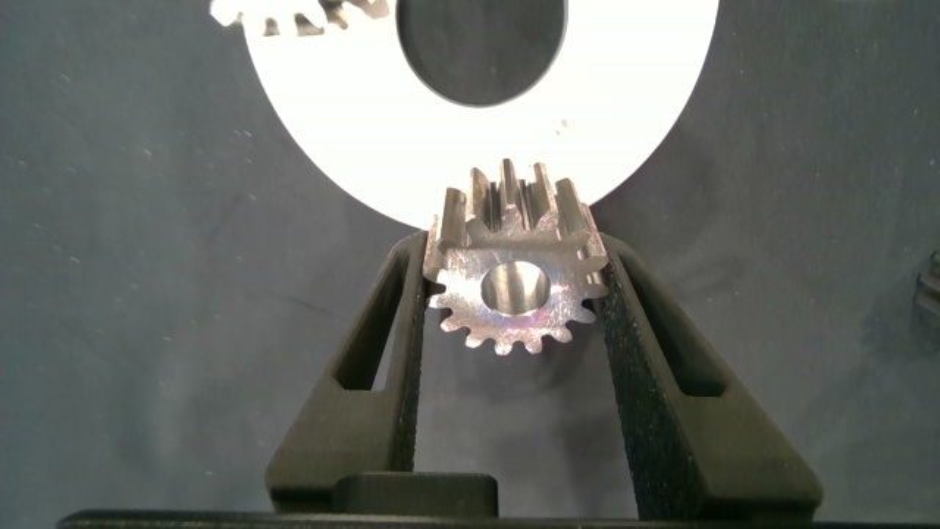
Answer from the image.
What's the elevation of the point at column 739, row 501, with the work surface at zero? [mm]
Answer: 121 millimetres.
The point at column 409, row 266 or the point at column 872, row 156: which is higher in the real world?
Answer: The point at column 409, row 266.
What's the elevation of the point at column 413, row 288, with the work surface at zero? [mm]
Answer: 75 millimetres.
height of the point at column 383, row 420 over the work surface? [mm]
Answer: 108 millimetres.
